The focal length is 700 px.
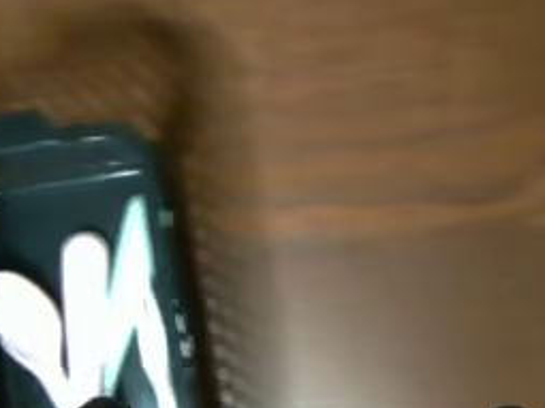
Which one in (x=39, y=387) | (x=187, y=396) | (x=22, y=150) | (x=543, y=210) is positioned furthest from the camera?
(x=39, y=387)

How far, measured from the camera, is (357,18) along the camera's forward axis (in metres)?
0.347

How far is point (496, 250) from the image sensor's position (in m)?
0.344

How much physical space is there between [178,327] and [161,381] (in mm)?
45

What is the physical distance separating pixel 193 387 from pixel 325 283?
0.084m

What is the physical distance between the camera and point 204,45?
0.356m

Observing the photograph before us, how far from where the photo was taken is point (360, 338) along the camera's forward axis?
353 millimetres

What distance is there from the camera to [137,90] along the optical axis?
14.20 inches

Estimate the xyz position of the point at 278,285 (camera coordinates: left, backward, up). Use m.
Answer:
(-0.004, -0.356, -0.041)

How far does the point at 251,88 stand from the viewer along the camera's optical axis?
13.95 inches

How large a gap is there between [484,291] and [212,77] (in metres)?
0.175

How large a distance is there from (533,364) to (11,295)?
26.5 centimetres

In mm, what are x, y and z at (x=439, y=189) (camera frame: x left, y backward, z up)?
(-84, -346, 8)

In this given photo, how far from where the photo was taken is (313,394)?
35.6cm

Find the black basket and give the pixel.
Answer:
(22, 174)

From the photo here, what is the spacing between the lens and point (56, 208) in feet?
1.187

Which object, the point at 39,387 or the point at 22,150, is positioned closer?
the point at 22,150

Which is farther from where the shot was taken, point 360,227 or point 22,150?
point 360,227
